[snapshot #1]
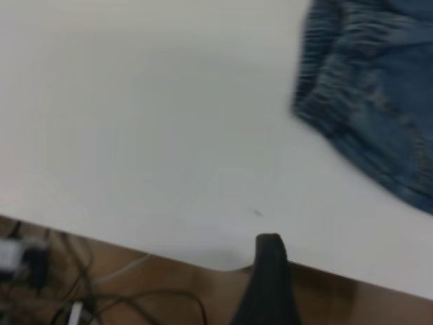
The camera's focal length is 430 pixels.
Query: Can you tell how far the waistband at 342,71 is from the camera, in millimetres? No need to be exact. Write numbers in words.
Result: three hundred eighty-eight millimetres
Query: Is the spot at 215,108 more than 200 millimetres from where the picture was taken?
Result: yes
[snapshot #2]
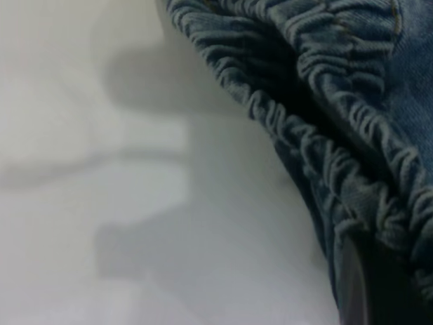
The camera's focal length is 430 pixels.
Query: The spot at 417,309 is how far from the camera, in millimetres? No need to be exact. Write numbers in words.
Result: eighty-eight millimetres
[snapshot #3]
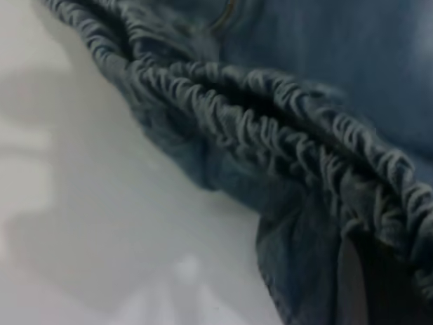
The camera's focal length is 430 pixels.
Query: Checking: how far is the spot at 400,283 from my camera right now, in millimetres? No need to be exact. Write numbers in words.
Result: ninety-nine millimetres
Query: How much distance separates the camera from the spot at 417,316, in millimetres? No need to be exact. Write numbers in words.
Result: eighty-six millimetres
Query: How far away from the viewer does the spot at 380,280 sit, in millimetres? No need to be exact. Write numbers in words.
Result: ninety-nine millimetres
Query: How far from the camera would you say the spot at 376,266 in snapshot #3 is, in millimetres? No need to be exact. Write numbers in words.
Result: one hundred five millimetres
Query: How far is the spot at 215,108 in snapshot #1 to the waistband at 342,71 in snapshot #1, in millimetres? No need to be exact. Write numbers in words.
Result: one hundred eighteen millimetres
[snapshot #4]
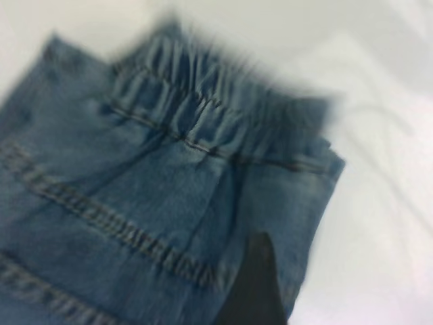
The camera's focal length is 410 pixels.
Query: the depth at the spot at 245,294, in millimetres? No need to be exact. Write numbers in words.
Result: ninety-two millimetres
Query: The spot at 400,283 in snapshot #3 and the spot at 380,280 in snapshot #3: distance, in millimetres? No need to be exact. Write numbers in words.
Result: five millimetres
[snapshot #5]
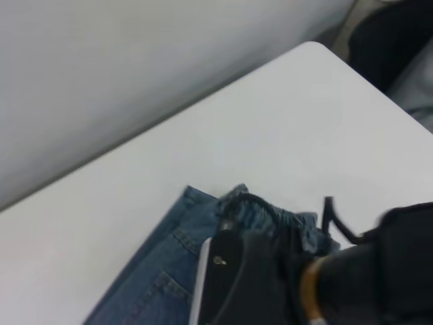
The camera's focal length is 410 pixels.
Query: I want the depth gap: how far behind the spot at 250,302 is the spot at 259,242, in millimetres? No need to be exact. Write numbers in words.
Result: thirty millimetres
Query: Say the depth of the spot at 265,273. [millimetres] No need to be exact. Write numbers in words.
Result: one hundred millimetres
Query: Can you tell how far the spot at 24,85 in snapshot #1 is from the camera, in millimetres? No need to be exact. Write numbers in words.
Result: three hundred ninety-five millimetres
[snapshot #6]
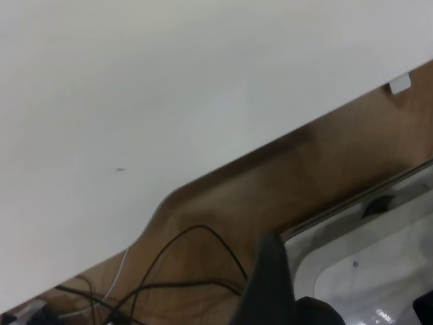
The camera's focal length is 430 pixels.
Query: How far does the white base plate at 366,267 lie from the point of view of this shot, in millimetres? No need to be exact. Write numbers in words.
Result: seven hundred fifty-four millimetres
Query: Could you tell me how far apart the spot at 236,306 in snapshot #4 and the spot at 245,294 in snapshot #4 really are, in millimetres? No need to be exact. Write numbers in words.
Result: five millimetres
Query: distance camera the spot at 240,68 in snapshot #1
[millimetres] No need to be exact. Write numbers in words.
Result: four hundred two millimetres
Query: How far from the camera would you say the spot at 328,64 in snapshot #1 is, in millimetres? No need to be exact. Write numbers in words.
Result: three hundred ninety millimetres
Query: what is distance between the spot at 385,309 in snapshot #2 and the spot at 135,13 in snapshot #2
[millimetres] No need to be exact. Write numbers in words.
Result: two hundred twenty-one millimetres
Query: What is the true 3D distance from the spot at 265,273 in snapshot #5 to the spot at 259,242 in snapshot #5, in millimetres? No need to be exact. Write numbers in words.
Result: nineteen millimetres
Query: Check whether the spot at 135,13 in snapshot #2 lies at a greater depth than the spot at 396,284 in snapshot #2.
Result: yes
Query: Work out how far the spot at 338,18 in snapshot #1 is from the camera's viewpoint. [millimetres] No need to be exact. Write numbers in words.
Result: four hundred three millimetres
